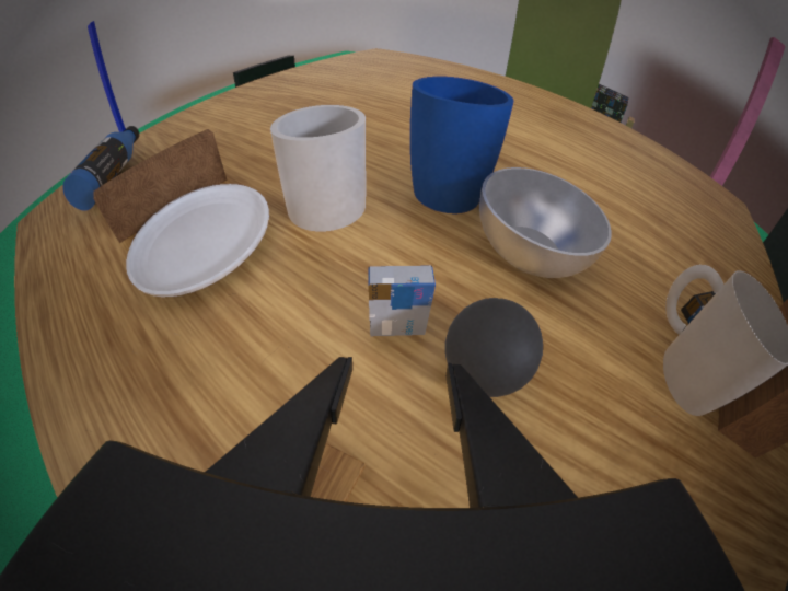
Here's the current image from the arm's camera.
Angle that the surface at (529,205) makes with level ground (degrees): 54
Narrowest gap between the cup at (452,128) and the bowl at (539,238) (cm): 0.6
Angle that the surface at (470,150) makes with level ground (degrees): 88
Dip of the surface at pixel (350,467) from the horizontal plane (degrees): 0
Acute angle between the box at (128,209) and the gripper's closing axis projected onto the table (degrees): 48
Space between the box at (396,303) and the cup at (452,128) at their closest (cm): 10.9
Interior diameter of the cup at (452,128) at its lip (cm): 7.3
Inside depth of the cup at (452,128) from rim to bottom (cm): 10.4
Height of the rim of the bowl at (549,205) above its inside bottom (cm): 4.7
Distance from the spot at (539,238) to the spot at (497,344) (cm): 16.4
